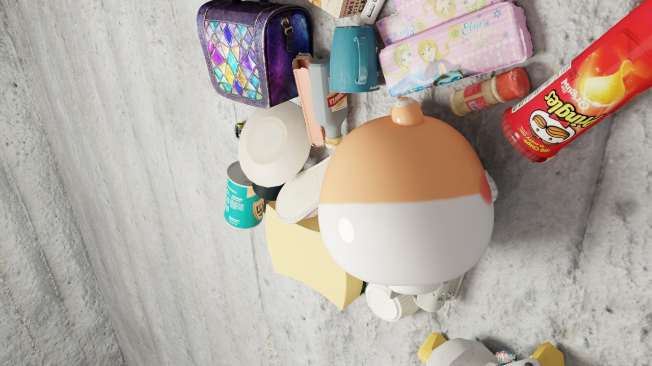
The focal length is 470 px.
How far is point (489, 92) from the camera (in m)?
0.639
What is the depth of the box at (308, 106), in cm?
88.4
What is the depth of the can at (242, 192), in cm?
115.5
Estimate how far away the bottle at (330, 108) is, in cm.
85.8
